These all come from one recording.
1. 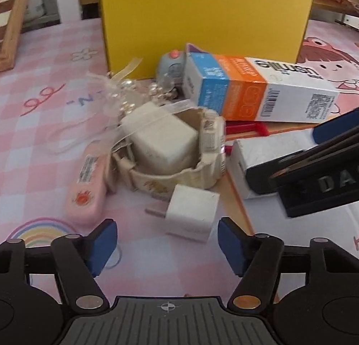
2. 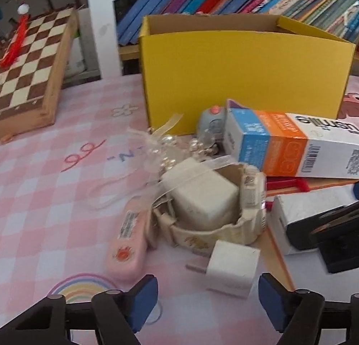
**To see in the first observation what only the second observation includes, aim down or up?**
Up

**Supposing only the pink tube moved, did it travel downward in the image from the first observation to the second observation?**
Yes

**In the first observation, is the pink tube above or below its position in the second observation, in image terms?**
Above

